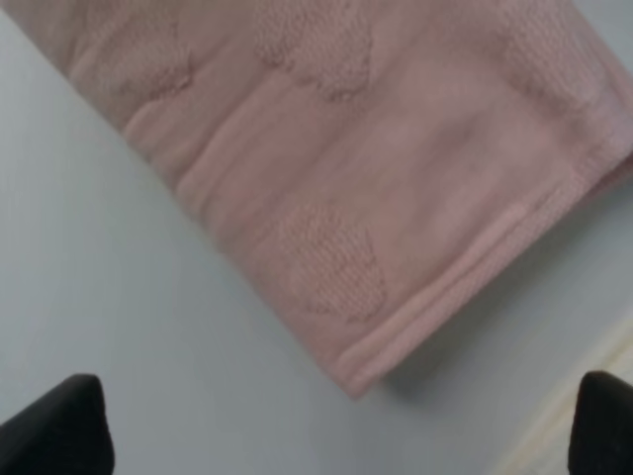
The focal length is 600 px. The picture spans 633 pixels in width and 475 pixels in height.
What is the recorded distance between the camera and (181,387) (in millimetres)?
203

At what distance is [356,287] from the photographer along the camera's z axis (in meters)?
0.189

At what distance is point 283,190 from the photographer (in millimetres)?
188

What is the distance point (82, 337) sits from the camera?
206 millimetres

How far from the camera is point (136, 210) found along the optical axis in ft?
0.653

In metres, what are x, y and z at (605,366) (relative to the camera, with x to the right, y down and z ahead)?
(0.088, 0.039, 0.187)

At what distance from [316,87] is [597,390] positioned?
0.385 feet

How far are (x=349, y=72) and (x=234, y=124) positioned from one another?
0.039m

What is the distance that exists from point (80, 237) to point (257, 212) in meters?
0.062

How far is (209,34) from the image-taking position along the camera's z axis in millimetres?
184

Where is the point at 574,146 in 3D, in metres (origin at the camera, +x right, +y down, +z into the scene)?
(0.074, -0.027, 0.177)

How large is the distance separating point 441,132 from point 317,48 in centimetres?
4.4

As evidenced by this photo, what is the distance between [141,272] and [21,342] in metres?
0.051

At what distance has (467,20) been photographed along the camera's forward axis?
0.175 metres

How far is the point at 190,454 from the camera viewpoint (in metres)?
0.205

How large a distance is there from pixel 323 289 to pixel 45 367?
0.101 metres

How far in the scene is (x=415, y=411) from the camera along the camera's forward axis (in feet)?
0.643

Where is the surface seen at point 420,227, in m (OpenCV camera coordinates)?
(0.031, -0.004, 0.185)
